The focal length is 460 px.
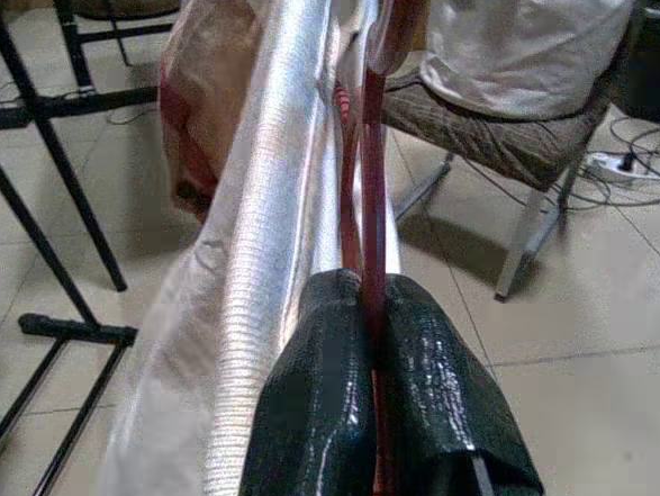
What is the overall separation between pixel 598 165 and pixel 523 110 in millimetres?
767

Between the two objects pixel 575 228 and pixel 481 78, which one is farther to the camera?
pixel 575 228

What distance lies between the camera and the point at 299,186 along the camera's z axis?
0.13m

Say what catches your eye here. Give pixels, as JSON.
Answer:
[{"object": "red hanger", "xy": [372, 182]}]

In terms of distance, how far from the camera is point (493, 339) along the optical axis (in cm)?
97.3

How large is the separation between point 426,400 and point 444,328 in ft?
0.05

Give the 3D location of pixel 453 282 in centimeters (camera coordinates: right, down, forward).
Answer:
(29.4, 8.3, 108.6)

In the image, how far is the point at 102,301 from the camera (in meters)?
1.03

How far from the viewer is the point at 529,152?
32.23 inches

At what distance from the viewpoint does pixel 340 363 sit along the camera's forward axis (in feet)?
0.21

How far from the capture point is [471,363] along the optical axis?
0.216ft

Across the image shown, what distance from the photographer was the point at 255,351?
9.4 cm

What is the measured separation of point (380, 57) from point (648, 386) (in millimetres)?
1093

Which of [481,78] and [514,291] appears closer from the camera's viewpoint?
[481,78]

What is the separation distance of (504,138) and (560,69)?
0.463ft

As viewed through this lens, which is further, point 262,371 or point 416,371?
point 262,371

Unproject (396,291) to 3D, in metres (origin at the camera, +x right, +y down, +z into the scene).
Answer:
(0.012, 0.008, 0.082)

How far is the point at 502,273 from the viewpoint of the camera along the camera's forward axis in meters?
1.02
